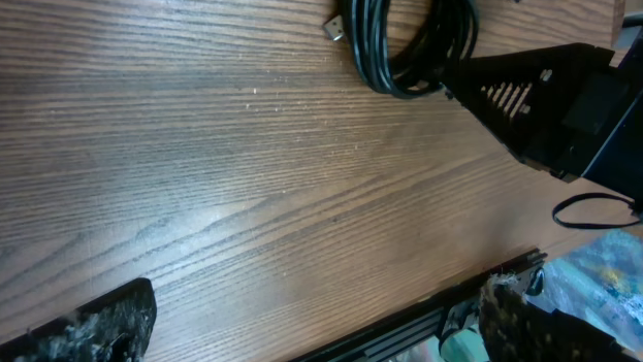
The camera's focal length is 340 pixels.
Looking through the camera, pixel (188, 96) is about 19 centimeters away.
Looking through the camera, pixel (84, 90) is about 17 centimeters away.
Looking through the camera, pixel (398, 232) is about 35 centimeters away.
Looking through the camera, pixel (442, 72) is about 24 centimeters away.
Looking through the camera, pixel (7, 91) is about 15 centimeters away.
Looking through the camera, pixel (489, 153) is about 38 centimeters away.
